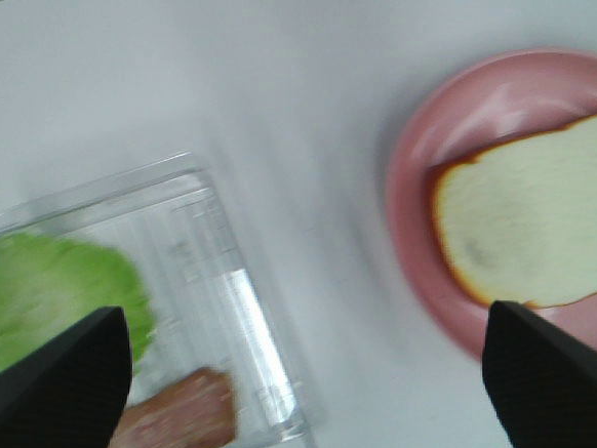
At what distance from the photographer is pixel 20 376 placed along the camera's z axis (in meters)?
0.09

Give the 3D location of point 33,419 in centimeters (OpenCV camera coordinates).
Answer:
(-4.2, 3.1, 8.3)

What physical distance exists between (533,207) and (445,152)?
0.06 metres

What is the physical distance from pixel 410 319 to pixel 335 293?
0.167ft

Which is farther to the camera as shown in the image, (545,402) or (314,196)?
(314,196)

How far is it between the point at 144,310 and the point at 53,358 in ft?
0.80

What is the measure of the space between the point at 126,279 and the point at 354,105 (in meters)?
0.18

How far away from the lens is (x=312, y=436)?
333 mm

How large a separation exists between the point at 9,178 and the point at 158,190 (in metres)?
0.10

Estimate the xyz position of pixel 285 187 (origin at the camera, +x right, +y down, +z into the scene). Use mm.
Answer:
(-8, -24, 331)

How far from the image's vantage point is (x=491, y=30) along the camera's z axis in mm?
326

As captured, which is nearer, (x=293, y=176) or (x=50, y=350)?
(x=50, y=350)

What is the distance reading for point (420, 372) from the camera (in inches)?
12.99

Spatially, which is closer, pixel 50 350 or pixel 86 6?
pixel 50 350

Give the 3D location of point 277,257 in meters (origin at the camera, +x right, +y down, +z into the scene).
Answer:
(-0.014, 0.022, 0.332)

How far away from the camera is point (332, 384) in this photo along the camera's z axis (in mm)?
332

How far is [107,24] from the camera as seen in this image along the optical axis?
13.07 inches

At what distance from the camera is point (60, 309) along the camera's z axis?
30.8 cm

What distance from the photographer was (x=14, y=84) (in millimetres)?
334

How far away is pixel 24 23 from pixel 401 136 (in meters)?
0.26

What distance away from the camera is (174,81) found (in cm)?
33.2
